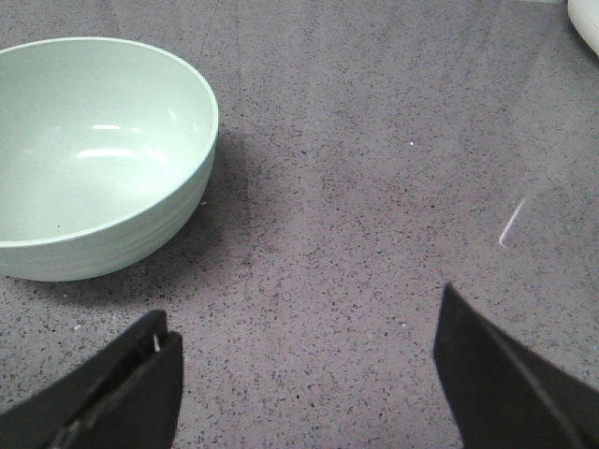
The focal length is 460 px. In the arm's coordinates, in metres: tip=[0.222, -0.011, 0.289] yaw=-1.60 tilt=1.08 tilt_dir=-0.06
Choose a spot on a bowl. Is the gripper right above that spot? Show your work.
Bowl: pixel (109, 121)
Where the gripper would land: below the image
Offset right in the image ≈ -0.149 m
Offset up in the image ≈ 0.255 m
Image right, in the arm's axes = (cos(yaw), sin(yaw)) = (cos(-1.60), sin(-1.60)) = (-0.029, -1.000)
Image up, in the arm's axes = (-sin(yaw), cos(yaw)) = (1.000, -0.029)
Move = offset right · image right + offset up · image up = -0.149 · (-0.029, -1.000) + 0.255 · (1.000, -0.029) = (0.259, 0.142) m
New position = tip + move = (0.222, -0.011) + (0.259, 0.142) = (0.481, 0.131) m
Length of the move = √(0.259² + 0.142²) = 0.295 m
Lined up (within 0.02 m)? 0.295 ≥ 0.02, so no
